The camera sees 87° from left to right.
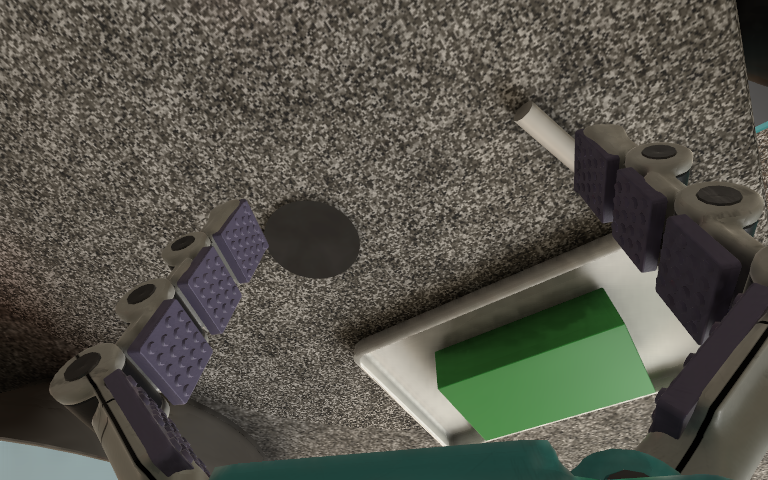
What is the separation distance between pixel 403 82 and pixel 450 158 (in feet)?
0.262

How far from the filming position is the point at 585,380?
1.487ft

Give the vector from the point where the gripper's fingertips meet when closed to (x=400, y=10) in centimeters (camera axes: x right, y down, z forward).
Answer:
(0.4, -15.5, 15.6)

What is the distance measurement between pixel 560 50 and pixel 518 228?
0.166 meters

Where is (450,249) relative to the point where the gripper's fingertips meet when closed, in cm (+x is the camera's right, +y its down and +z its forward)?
(6.2, 2.7, 28.2)

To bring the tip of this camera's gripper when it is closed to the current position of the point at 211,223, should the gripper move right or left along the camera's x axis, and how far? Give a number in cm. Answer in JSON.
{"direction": "left", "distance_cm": 6.7}

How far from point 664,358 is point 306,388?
0.470m

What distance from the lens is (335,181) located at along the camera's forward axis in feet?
1.276

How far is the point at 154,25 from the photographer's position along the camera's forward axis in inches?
12.47

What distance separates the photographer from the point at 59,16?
315mm

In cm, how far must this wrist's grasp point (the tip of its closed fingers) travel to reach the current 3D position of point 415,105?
22.0

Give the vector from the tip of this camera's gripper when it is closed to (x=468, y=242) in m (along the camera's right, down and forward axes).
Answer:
(0.080, 0.020, 0.276)

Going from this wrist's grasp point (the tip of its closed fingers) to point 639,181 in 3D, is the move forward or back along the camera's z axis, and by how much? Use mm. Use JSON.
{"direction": "back", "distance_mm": 48}

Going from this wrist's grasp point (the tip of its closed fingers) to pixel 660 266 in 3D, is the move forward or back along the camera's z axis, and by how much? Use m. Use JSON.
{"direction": "back", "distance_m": 0.056}

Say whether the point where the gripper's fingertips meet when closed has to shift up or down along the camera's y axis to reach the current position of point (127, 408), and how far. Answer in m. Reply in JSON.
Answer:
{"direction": "down", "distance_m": 0.050}

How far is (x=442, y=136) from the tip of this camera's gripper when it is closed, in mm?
228

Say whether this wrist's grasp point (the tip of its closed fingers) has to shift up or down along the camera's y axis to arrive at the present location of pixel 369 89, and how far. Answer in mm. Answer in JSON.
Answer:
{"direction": "up", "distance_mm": 108}

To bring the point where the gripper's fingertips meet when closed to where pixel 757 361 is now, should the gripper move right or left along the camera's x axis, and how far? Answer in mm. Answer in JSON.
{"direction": "right", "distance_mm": 46}

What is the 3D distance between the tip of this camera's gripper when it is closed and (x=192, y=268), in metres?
0.075

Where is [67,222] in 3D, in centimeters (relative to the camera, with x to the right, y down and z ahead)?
(-33.2, -1.8, 42.8)
